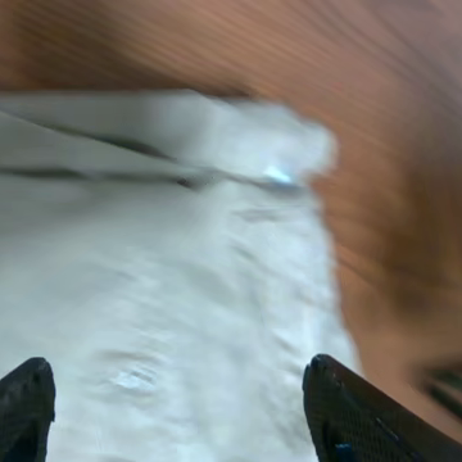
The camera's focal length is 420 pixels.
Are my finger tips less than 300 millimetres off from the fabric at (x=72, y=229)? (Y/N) Y.
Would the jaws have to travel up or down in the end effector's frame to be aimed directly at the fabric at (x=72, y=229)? Down.
